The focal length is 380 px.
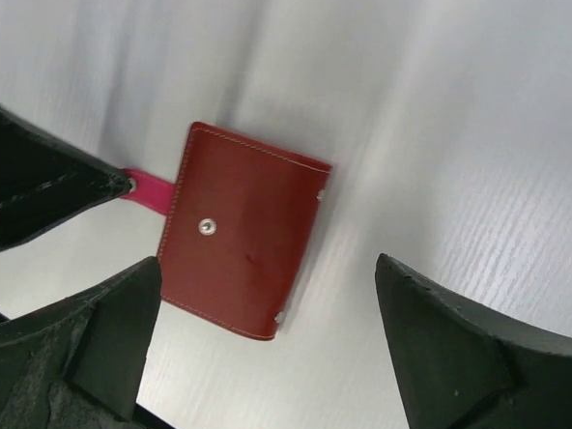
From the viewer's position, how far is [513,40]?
0.569 feet

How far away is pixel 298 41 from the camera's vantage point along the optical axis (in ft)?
0.666

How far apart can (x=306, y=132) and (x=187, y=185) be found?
0.236 ft

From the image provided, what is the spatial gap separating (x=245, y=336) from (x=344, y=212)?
3.54 inches

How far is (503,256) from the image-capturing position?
186 millimetres

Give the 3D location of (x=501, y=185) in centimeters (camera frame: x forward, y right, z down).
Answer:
(18.2, 10.4, -1.4)

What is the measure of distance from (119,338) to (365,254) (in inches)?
5.37

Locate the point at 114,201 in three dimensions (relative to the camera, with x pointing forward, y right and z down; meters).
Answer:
(0.254, -0.116, -0.009)

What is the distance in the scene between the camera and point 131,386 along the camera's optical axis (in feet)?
0.375

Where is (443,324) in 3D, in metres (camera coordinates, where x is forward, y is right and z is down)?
(0.092, 0.038, 0.027)

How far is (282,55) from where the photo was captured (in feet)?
0.677

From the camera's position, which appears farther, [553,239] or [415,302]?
[553,239]

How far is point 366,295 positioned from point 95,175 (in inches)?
6.55

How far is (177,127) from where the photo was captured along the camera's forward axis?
0.759 feet

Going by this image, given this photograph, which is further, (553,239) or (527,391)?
(553,239)

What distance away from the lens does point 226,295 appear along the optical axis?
212mm

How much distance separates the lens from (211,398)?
0.250 m

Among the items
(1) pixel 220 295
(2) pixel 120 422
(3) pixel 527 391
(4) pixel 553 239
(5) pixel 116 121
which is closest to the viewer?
(3) pixel 527 391

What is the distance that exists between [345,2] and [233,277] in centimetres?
15.7

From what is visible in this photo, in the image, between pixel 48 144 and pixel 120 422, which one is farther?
pixel 48 144

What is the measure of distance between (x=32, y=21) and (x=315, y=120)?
0.214 metres

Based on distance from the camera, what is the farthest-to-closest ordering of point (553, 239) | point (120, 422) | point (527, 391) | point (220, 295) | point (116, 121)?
point (116, 121), point (220, 295), point (553, 239), point (120, 422), point (527, 391)

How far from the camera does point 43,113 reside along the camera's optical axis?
0.262 metres
